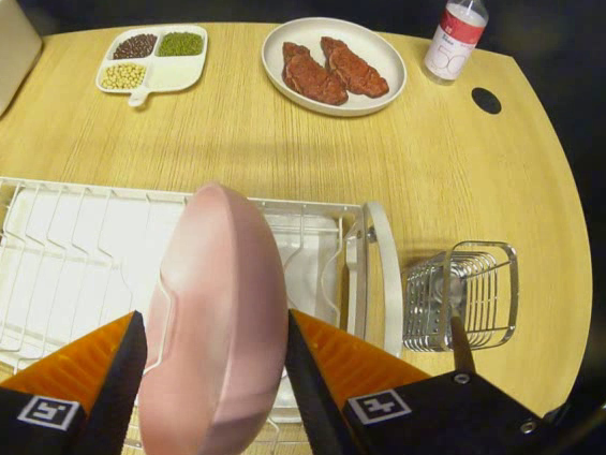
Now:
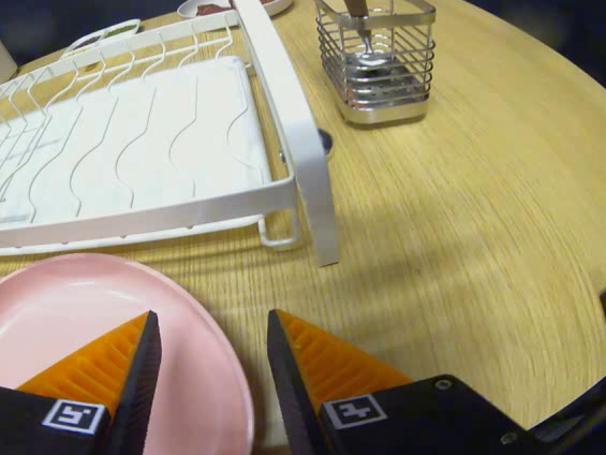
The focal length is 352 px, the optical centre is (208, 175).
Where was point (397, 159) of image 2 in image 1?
hidden
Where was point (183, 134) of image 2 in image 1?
hidden
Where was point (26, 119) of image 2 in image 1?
[63, 198]
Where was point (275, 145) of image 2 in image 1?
hidden
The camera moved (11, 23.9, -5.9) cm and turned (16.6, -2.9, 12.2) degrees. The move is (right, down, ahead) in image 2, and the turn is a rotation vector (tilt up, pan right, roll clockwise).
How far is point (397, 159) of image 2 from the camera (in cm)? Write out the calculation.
Match in image 1: hidden, so can't triangulate
Depth by eye ≈ 21.1 cm
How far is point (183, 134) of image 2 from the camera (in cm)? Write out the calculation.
Match in image 1: hidden, so can't triangulate
Depth by eye ≈ 28.6 cm
